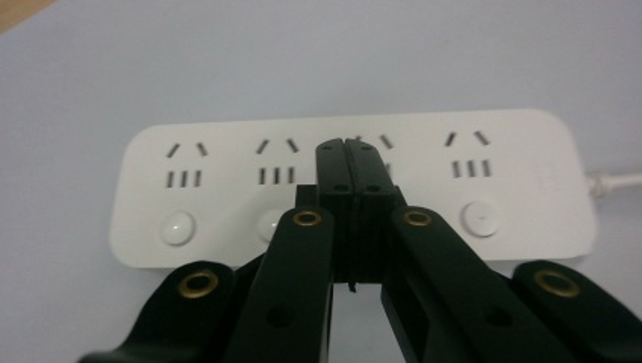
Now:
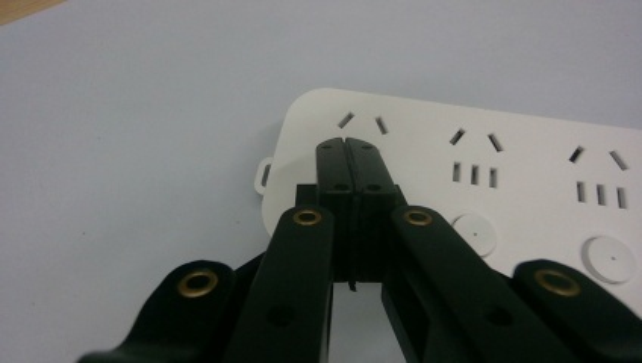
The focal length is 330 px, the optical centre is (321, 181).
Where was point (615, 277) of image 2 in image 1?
hidden
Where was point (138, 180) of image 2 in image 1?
[22, 232]
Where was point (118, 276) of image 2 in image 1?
[13, 319]
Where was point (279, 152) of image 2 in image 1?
[121, 187]
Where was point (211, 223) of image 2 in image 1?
[92, 255]
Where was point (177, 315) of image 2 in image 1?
on the gripper
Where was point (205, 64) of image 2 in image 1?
[72, 114]
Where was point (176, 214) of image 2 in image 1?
[60, 254]
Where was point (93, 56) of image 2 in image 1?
out of view
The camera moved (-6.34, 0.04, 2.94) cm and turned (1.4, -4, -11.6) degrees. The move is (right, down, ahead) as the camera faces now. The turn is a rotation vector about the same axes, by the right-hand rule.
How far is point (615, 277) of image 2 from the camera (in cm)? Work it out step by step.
Same point in image 1: hidden, so can't triangulate
Depth by eye ≈ 10.2 cm
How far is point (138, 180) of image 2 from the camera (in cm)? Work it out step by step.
Same point in image 1: (22, 232)
Lens distortion: small
With the camera's turn undone = (22, 232) rotated by (-1.4, 4, 11.6) degrees = (56, 181)
Parallax in x = 56 - 138 = -82 px
Pixels from centre = 56 - 321 = -265 px
Depth = (focal length · move right - pixels from centre · move ahead) / parallax = (330 · (-6.34) - (-265) · 2.94) / (-82) = (-2092.2 - (-779.1)) / (-82) = -1313.1 / (-82) = 16.0 cm
